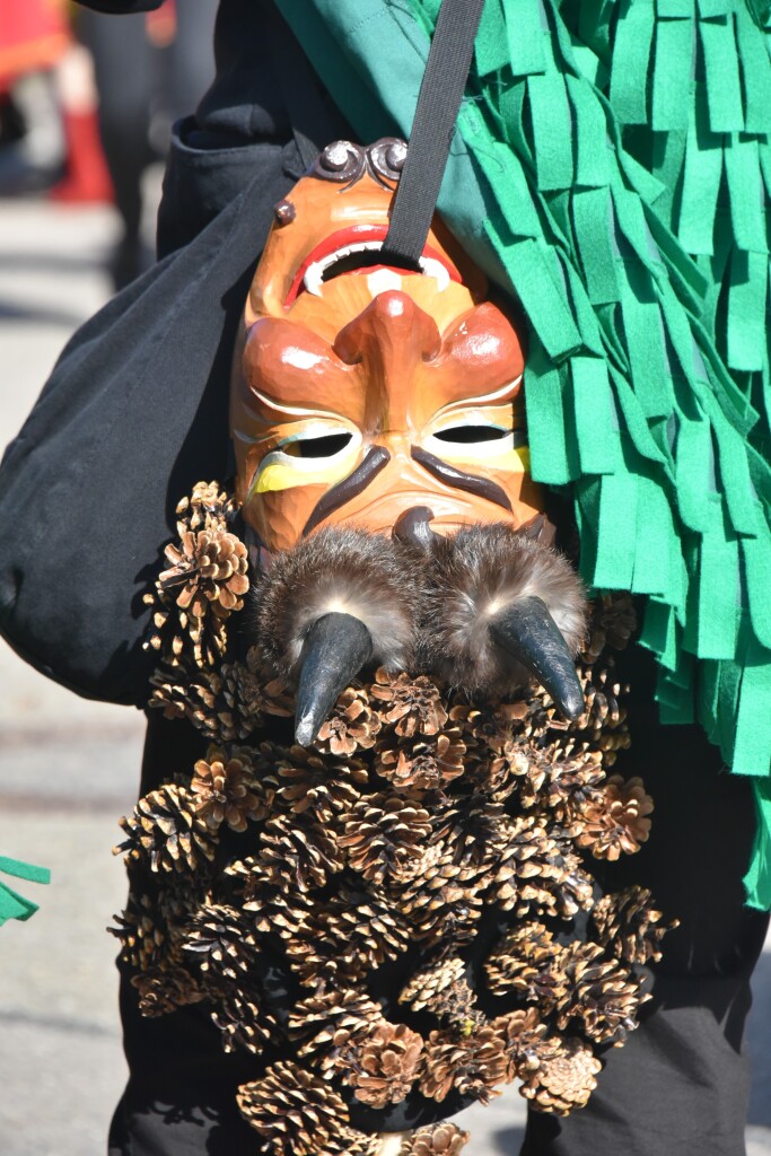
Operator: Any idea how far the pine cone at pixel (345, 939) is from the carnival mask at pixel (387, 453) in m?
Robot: 0.31 m
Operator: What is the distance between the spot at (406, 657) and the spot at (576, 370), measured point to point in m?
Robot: 0.21 m
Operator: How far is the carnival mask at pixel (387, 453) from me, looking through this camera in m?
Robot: 1.48 m
